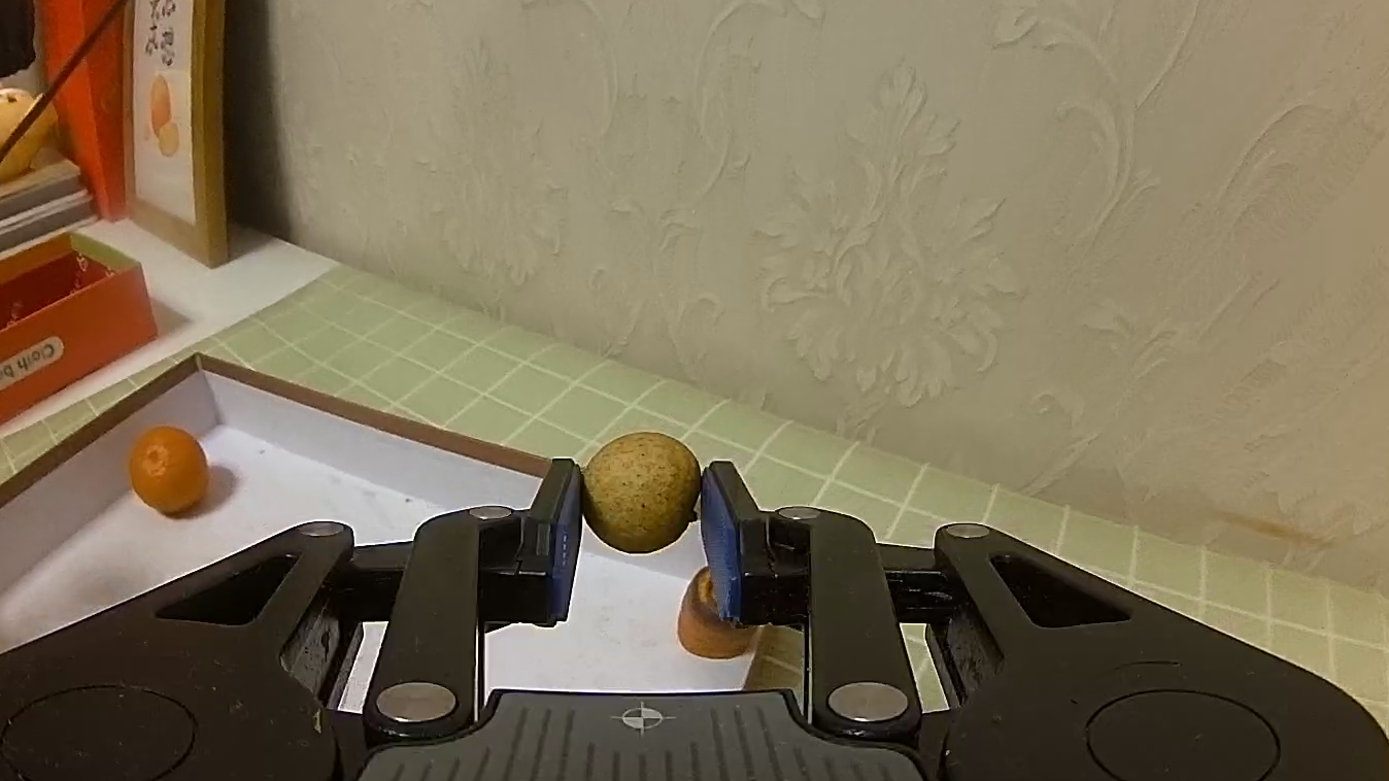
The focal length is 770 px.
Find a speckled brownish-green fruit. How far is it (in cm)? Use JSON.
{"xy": [640, 477], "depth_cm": 13.2}
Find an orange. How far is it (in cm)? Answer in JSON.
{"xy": [165, 464], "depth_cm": 31.6}
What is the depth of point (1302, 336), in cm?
25.1
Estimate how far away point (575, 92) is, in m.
0.439
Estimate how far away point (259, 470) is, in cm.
36.3
